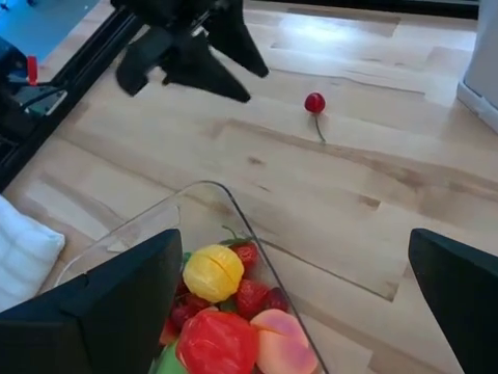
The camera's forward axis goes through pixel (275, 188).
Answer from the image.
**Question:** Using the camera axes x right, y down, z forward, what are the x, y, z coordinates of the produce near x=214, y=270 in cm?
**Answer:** (-5.0, 7.3, 28.6)

